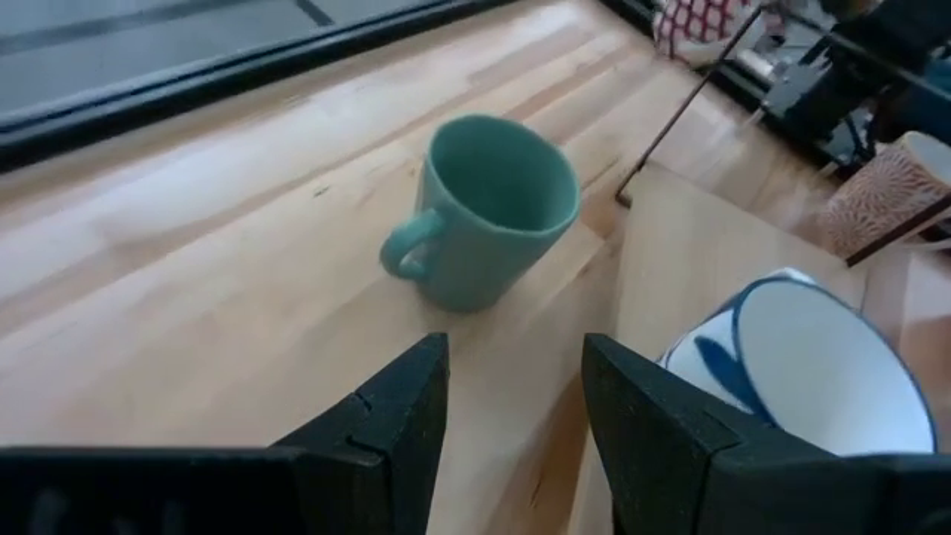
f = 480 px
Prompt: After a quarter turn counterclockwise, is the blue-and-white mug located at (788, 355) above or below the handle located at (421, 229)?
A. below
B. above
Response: B

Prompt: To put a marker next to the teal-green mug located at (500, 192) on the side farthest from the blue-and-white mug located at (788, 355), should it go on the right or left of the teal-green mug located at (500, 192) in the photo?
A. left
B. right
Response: A

